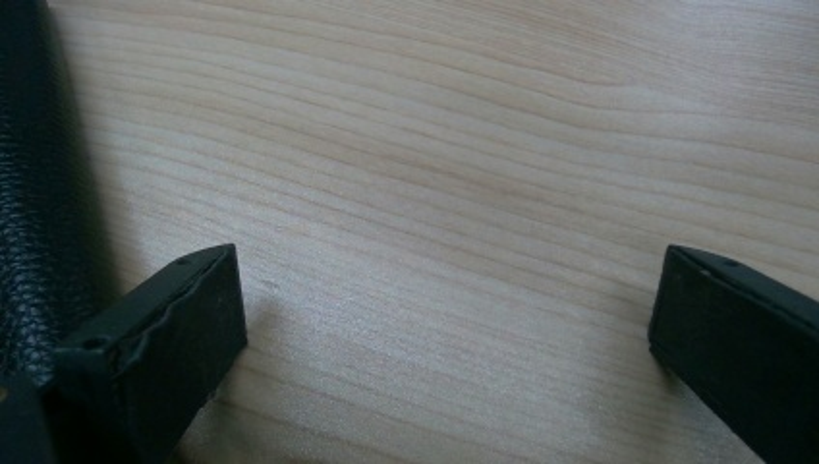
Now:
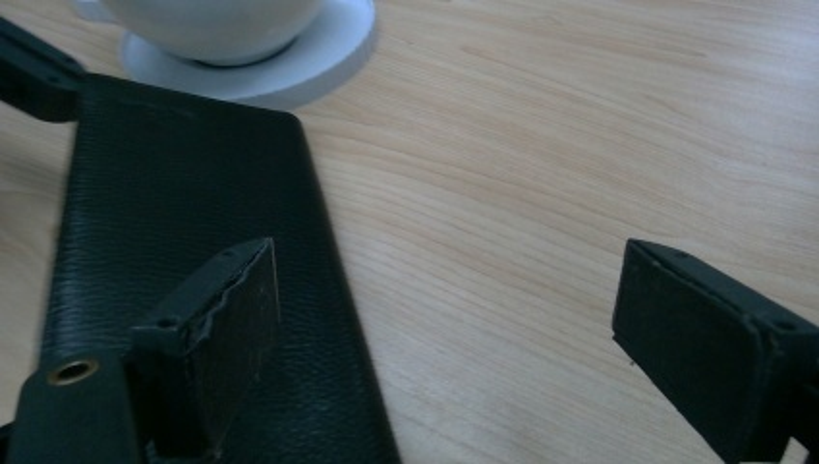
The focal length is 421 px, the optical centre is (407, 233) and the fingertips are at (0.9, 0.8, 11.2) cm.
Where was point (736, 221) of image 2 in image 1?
[699, 57]
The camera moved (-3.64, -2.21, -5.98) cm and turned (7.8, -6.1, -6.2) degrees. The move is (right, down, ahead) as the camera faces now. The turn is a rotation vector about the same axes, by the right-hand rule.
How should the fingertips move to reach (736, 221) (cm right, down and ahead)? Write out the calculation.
Same point in image 1: (699, 57)
Lens distortion: small
With the camera's turn undone = (699, 57) rotated by (-7.8, 6.1, 6.2) degrees = (772, 145)
Parallax in y = 145 - 221 = -76 px
Pixels from centre = 145 - 233 = -88 px
Depth = (focal length * move down - pixels from centre * move ahead) / parallax = (421 * (-2.21) - (-88) * (-5.98)) / (-76) = (-930.41 - 526.24) / (-76) = -1456.65 / (-76) = 19.2 cm
Right of the camera ≈ 15.2 cm
Down from the camera ≈ -0.5 cm
Offset = (right, down, depth) - fingertips = (15.2, -0.5, 19.2) - (0.9, 0.8, 11.2) = (14.3, -1.3, 8.0) cm
Would closing now pinch that exact spot? no
